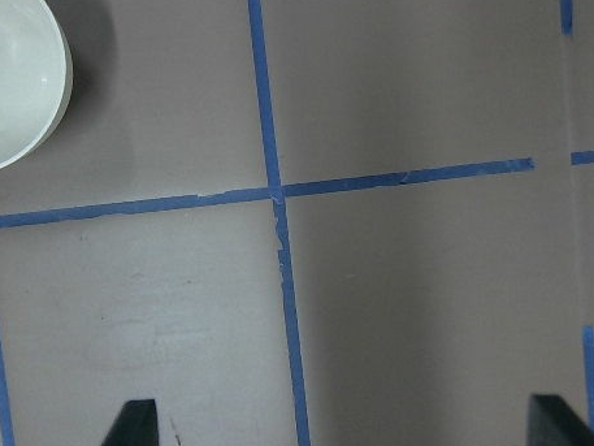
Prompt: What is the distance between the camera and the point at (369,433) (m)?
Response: Its depth is about 0.509 m.

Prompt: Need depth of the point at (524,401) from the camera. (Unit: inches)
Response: Roughly 20.0 in.

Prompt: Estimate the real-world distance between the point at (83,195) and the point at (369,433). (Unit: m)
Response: Roughly 0.305 m.

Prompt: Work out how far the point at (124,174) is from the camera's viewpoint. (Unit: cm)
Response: About 48.0 cm.

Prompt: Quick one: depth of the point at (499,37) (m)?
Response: I'd estimate 0.471 m.

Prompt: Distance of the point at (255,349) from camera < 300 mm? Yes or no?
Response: No.

